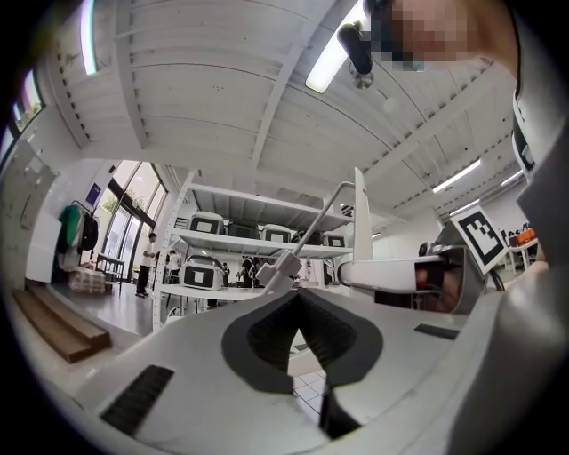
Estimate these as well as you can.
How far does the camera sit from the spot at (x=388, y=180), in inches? 93.1 in, roughly.
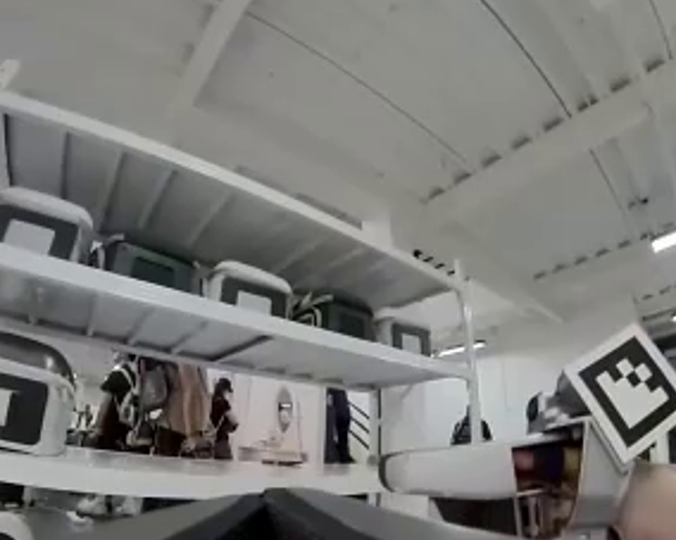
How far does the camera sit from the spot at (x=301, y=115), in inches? 78.6 in, roughly.
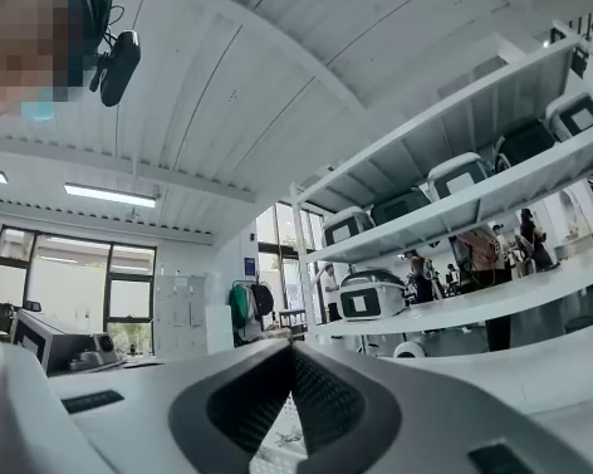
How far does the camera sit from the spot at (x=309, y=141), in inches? 77.3 in, roughly.
